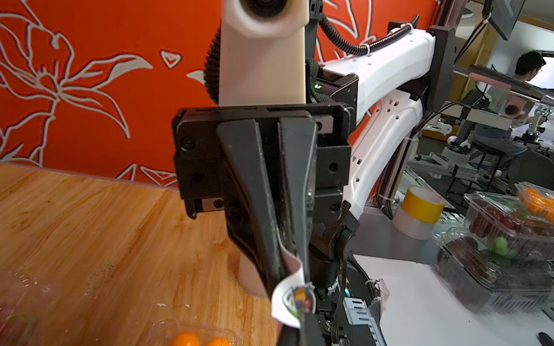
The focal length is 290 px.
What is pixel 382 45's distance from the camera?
1.146 ft

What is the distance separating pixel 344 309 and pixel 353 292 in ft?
0.159

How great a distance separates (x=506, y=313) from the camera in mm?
506

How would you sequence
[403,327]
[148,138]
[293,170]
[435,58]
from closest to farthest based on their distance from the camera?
[293,170]
[435,58]
[403,327]
[148,138]

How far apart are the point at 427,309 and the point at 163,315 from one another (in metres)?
0.417

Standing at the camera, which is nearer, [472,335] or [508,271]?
[472,335]

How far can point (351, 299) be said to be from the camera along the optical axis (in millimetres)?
471

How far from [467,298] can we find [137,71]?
2.589 ft

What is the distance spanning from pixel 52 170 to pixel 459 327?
82.4 cm

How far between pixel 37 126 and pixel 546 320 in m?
1.115

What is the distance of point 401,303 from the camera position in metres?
0.482

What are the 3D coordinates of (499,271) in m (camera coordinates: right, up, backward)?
(0.385, -0.159, -0.475)

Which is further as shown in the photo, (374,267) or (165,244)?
(374,267)

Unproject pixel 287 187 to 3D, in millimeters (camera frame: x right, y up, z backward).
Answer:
(5, -5, -114)

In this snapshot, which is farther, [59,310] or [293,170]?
[59,310]

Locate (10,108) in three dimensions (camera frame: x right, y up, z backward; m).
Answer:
(-0.581, 0.134, -0.663)

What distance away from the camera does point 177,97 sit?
679mm

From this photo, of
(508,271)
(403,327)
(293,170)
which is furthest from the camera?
(508,271)

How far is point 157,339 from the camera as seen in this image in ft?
1.171

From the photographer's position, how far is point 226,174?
5.16 inches

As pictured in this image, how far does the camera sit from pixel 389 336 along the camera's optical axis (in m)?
0.420

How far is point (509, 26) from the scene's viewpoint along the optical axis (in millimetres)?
636

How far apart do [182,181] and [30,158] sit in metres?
0.760
